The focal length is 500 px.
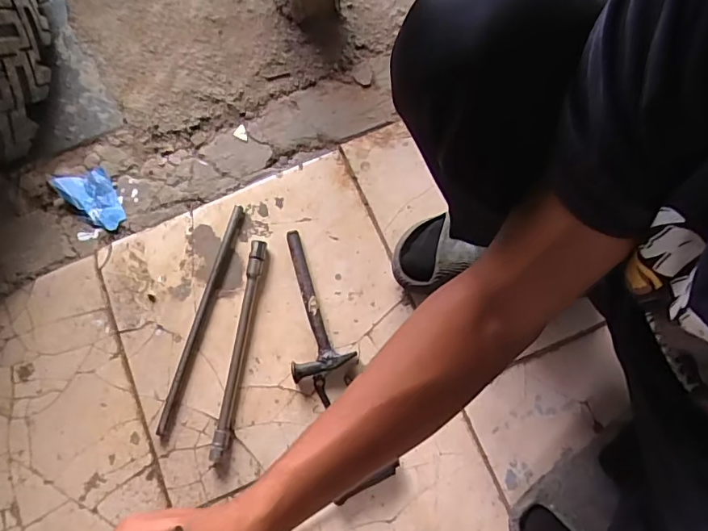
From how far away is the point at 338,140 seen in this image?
29.88 inches

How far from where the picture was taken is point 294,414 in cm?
65.8

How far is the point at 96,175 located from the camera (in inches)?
30.03

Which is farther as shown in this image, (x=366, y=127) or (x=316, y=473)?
(x=366, y=127)

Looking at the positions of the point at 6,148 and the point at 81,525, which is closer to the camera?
the point at 81,525

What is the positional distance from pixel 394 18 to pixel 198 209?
43.2 centimetres

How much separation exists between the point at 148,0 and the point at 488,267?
789mm

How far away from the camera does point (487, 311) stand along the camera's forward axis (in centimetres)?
36.5

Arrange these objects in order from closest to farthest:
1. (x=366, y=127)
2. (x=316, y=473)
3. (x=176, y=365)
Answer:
(x=316, y=473)
(x=176, y=365)
(x=366, y=127)

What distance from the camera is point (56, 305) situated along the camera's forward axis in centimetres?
72.1

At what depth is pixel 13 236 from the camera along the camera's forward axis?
74.8 cm

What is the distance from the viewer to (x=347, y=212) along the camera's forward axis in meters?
0.727

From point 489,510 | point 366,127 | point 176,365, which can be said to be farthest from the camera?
point 366,127

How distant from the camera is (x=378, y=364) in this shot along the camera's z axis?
1.283ft

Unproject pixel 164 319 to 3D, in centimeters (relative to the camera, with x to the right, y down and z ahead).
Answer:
(-26.6, 7.5, 70.0)

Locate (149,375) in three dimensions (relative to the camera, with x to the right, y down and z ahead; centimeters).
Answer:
(-27.9, 15.0, 68.2)

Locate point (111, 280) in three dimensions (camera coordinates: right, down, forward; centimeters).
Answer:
(-35.0, 2.2, 72.1)

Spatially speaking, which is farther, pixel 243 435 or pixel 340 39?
pixel 340 39

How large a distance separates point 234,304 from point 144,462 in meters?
0.234

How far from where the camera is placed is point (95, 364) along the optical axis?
693mm

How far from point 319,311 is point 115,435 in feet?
1.036

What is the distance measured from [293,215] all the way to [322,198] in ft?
0.165

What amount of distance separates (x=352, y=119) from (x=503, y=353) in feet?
1.595
